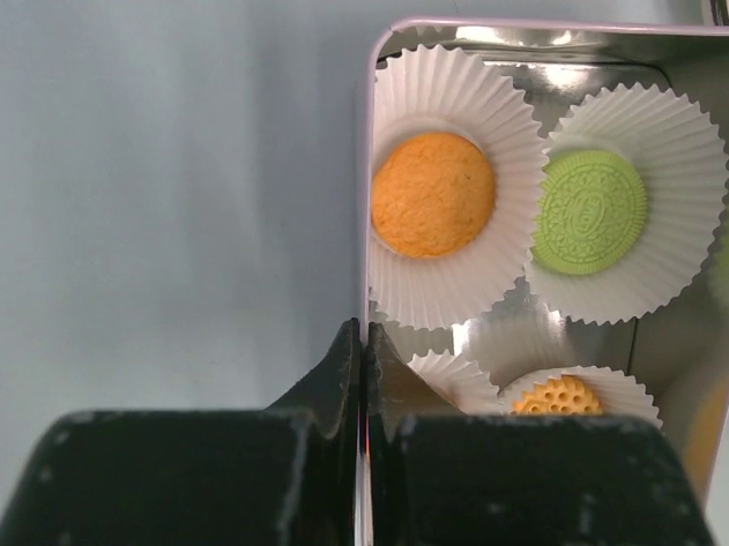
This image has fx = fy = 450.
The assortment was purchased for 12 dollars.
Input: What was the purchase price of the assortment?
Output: The assortment was purchased for 12 dollars.
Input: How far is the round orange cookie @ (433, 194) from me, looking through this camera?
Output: approximately 14.9 centimetres
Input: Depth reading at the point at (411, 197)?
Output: approximately 14.9 centimetres
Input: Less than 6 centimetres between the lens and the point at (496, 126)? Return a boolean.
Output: false
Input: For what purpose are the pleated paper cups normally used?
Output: Holding baked goods
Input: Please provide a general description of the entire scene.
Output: An open metal container with a pinkish rim rests on a plain grey-blue surface. Inside it are pleated white paper cups, several of which hold round, biscuit-like items. The dark jaws of a gripper are positioned at the container's left edge.
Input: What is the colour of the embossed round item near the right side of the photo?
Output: The embossed round item is light green.
